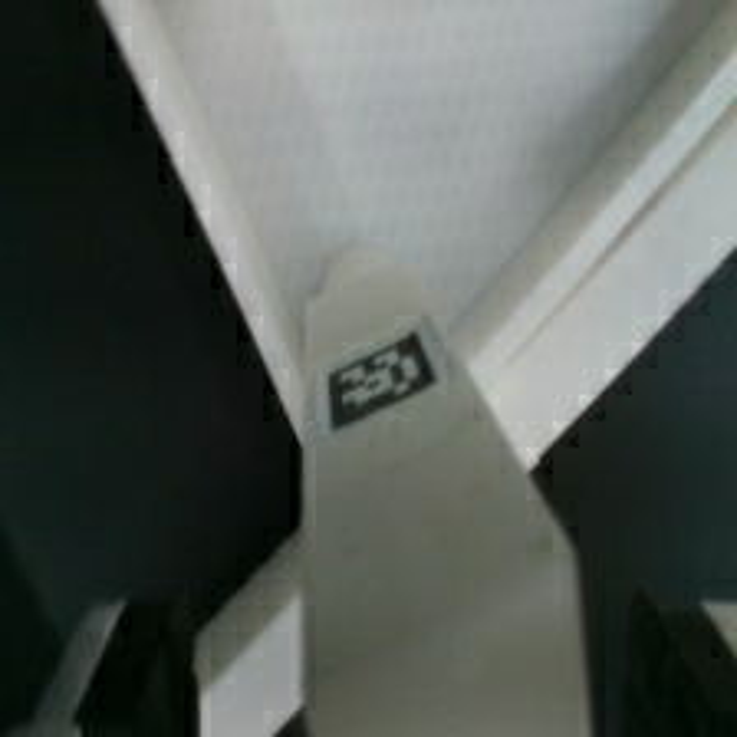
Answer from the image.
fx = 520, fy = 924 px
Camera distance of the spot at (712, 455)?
0.204 metres
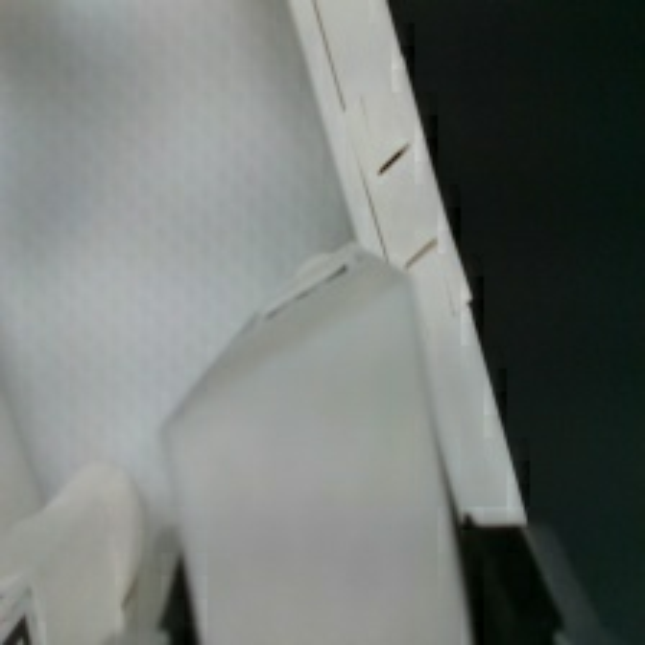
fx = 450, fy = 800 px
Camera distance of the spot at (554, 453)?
0.179 metres
